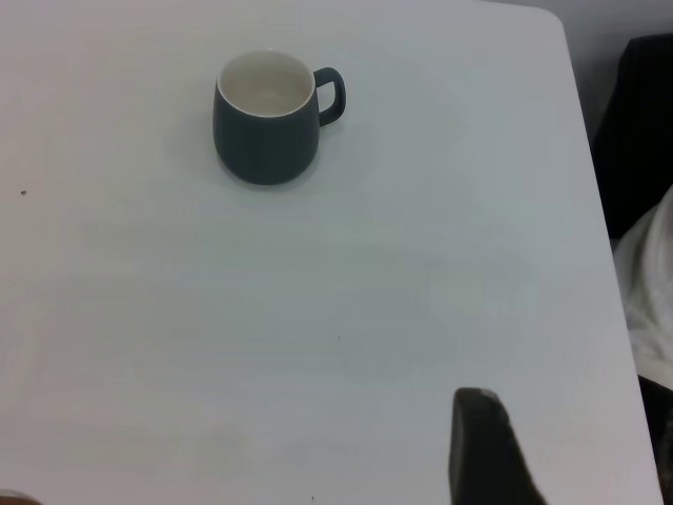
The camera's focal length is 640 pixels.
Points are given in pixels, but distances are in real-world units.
Please determine how far apart the spot at x=635, y=401 and the spot at x=362, y=79 are. A rough figure will do.
Answer:
Best guess: 38 cm.
Distance of the spot at x=172, y=264 relative to the spot at x=526, y=189? A rough figure will do.
Answer:
~32 cm
What's the depth to the spot at x=172, y=264? A rough figure will do.
Answer:
The spot at x=172, y=264 sits about 51 cm away.
Less than 30 cm from the camera: is that where the spot at x=321, y=112 is? (yes/no)
Answer:
No
Which one is less deep in the scene, the spot at x=362, y=79 or the spot at x=419, y=448?
Answer:
The spot at x=419, y=448 is nearer.
Compute the depth of the spot at x=526, y=189 in camera coordinates. A rough figure will do.
Answer:
Maybe 58 cm.
Farther one, the spot at x=506, y=71 or the spot at x=635, y=401?
Answer:
Looks like the spot at x=506, y=71.
Please compute the straight-line distance between the spot at x=506, y=71 and the spot at x=419, y=448. A rough figure will do.
Answer:
My estimate is 40 cm.
